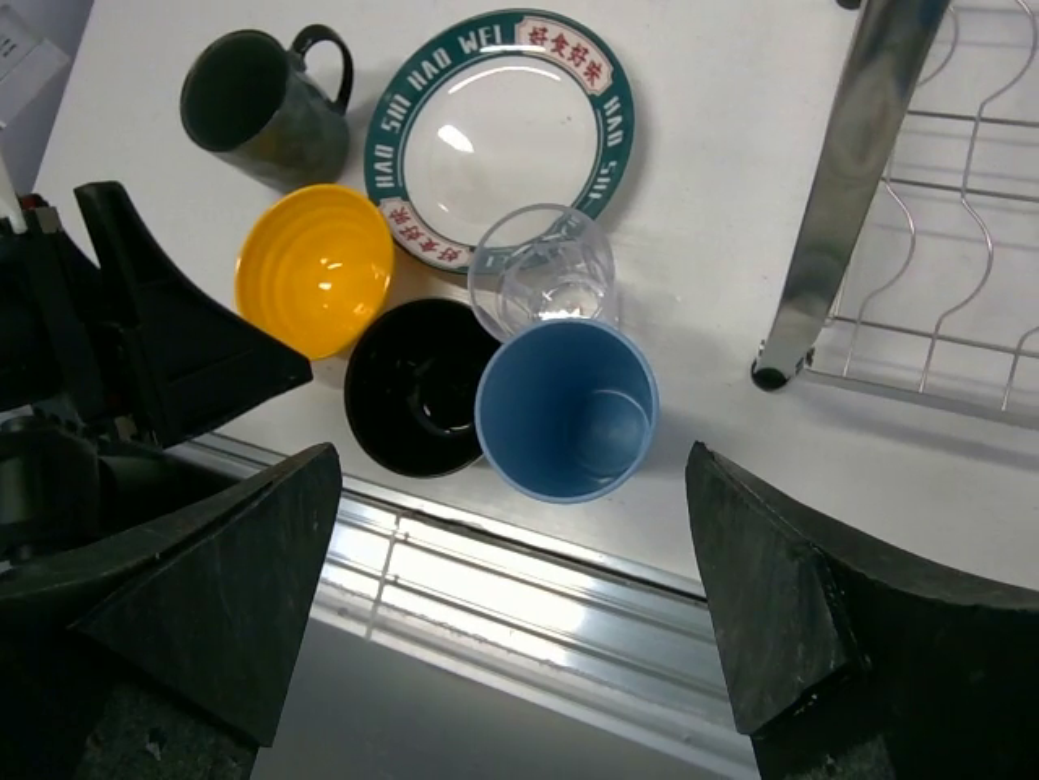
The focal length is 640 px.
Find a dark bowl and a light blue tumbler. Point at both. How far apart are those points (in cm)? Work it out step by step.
Dark bowl: at (419, 389), depth ≈ 44.3 cm
Light blue tumbler: at (567, 408), depth ≈ 41.0 cm
Difference in the image plane ≈ 10.1 cm
Depth difference = 44.3 − 41.0 = 3.3 cm
Distance = √(difference in the image plane² + depth difference²) = √(10.1² + 3.3²) = 10.6 cm
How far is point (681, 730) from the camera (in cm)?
37.7
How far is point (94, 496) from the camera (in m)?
0.402
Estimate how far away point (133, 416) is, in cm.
25.0
